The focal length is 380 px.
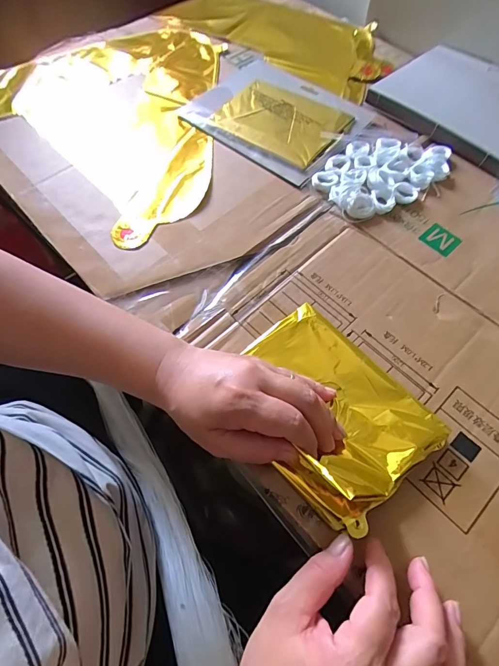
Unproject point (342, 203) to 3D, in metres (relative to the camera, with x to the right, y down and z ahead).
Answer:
(0.099, -0.138, 0.401)

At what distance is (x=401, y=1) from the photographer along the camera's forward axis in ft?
2.022

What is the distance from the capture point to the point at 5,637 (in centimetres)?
17.7

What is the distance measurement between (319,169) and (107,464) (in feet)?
1.315

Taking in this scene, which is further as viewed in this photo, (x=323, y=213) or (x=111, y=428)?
(x=111, y=428)

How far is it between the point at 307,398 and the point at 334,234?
0.214m

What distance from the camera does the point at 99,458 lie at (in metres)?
0.388

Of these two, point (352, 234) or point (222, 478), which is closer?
point (352, 234)

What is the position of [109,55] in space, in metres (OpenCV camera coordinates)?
(-0.222, -0.440, 0.599)

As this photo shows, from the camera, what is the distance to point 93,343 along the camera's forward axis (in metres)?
0.273

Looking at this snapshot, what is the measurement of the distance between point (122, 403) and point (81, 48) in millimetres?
552

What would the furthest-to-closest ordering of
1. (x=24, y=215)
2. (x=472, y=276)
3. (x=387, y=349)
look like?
(x=24, y=215) → (x=472, y=276) → (x=387, y=349)

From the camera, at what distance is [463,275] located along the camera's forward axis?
37.1 centimetres

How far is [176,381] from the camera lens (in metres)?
0.267

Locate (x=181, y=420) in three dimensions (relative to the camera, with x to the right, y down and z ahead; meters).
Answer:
(-0.048, 0.062, 0.266)

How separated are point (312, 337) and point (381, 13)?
0.644m

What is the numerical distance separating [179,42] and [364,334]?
62.2cm

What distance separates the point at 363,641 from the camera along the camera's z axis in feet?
0.633

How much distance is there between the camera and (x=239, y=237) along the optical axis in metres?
0.390

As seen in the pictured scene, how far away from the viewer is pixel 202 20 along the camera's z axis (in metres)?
0.672

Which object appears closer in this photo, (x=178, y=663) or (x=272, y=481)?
(x=272, y=481)

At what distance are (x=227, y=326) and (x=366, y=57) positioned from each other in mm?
524

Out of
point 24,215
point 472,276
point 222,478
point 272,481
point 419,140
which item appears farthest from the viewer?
point 222,478
